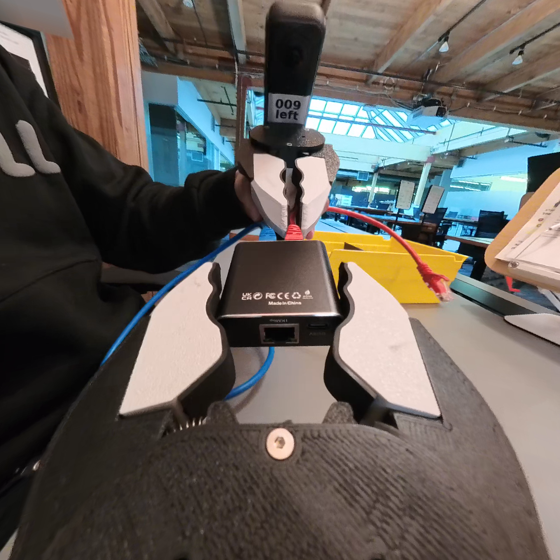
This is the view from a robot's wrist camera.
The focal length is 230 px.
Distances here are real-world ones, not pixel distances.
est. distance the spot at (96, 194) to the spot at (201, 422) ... 36.6 cm
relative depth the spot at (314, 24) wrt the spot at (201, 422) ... 9.7 cm
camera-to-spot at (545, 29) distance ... 325.0 cm
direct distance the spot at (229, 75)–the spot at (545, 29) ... 486.7 cm
